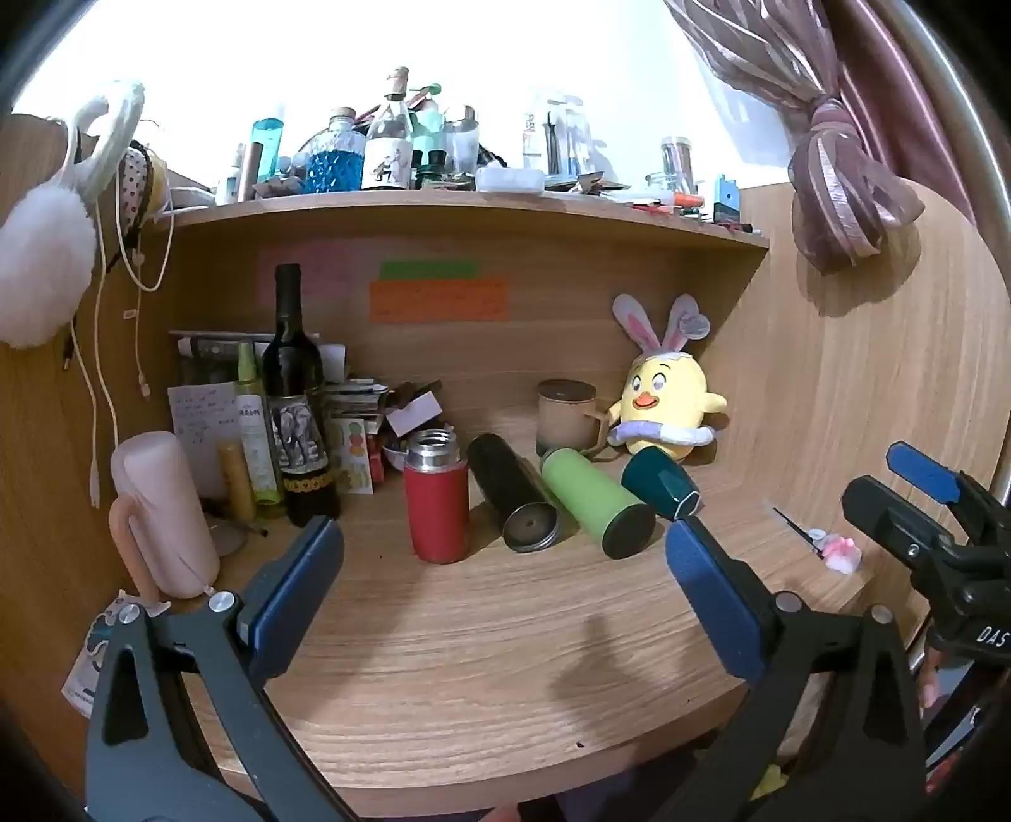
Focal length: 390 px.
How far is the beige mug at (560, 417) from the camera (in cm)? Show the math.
Actual size ≈ 9.6 cm
Opposite edges: (538, 417), (601, 417)
Size in the image = 601 − 538 = 63 px
Depth = focal length × actual size / size in the image = 390 × 9.6 / 63 = 59.4 cm
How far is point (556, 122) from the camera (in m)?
0.465
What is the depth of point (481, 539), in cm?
41.5
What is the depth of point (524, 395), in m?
0.639
